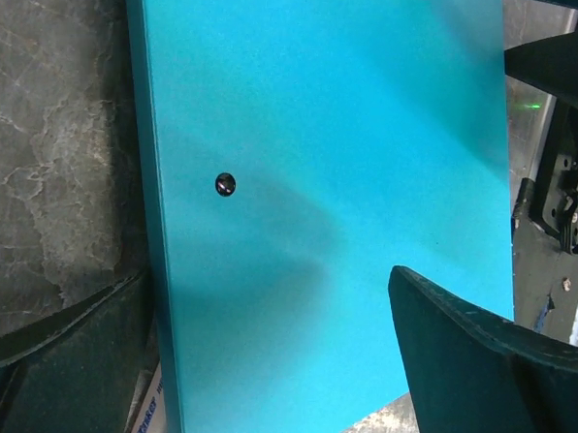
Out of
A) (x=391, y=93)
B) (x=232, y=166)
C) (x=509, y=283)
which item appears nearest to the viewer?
(x=232, y=166)

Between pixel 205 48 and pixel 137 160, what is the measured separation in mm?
48

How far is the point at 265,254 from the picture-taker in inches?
5.92

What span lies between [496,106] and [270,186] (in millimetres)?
173

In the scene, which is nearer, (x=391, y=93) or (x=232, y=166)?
(x=232, y=166)

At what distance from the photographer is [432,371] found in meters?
0.11

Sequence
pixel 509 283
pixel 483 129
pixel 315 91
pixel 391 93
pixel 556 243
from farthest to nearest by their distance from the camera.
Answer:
1. pixel 556 243
2. pixel 509 283
3. pixel 483 129
4. pixel 391 93
5. pixel 315 91

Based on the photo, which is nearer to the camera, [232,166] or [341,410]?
[232,166]

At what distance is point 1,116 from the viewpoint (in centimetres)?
13.0

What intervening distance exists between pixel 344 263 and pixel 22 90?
0.434 feet

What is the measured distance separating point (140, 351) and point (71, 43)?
0.345 ft

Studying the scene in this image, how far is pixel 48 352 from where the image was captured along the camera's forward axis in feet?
0.25

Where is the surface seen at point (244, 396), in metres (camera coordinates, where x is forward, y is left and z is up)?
(0.146, 0.016, -0.063)

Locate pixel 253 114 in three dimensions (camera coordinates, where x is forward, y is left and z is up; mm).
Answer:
(146, 12, 36)

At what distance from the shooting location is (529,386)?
2.62 inches

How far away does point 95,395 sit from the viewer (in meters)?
0.10

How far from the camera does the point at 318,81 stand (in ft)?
0.54

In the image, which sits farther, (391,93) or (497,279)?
(497,279)

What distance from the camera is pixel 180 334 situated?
0.431ft

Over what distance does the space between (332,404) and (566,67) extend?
0.23m

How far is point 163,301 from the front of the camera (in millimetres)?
132

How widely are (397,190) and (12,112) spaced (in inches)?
6.07

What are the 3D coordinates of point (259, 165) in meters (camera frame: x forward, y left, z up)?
(0.148, 0.011, 0.018)
